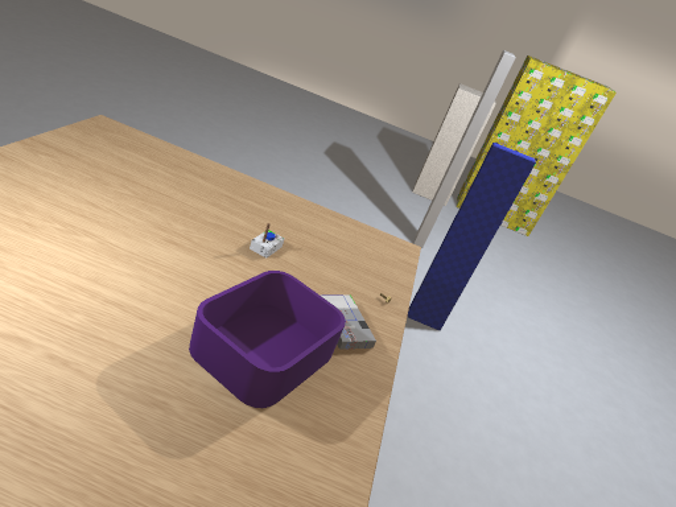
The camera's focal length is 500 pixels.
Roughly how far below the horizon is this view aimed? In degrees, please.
30°
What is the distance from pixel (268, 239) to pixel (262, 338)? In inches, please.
11 inches
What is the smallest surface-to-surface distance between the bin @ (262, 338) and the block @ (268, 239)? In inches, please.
6 inches
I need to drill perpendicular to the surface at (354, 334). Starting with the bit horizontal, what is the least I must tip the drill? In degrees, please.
88°
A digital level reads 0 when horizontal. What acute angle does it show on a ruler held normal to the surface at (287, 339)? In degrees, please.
90°
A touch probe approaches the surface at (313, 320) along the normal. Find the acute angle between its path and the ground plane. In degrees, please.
0°
